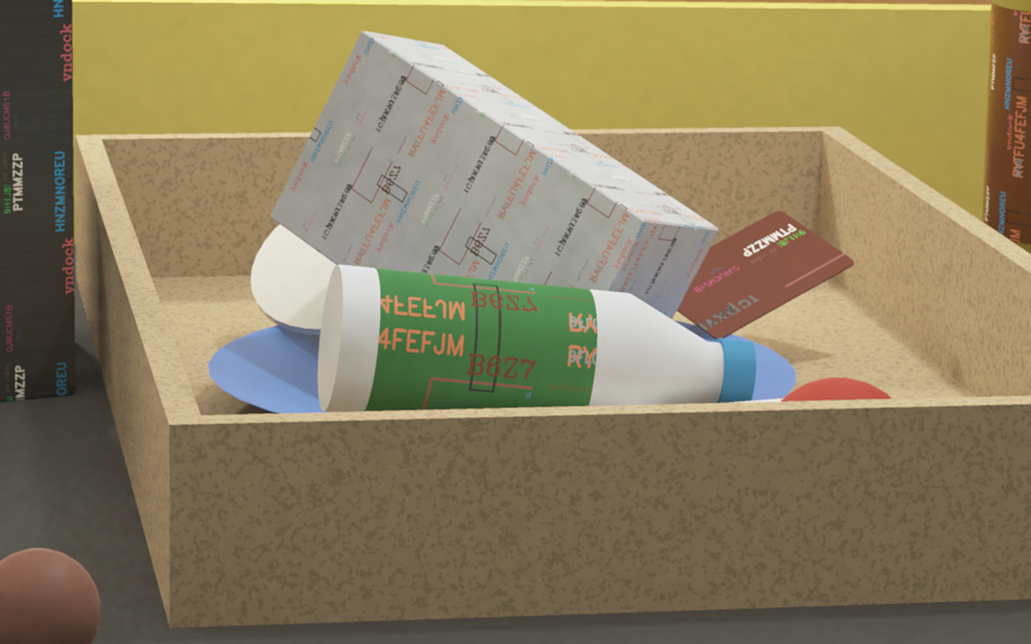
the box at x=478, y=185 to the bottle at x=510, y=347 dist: 0.13 m.
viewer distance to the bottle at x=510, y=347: 1.48 m.
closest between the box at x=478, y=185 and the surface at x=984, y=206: The box at x=478, y=185.
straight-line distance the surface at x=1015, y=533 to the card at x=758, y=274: 0.38 m.
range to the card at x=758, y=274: 1.74 m.
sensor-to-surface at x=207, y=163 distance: 1.89 m.
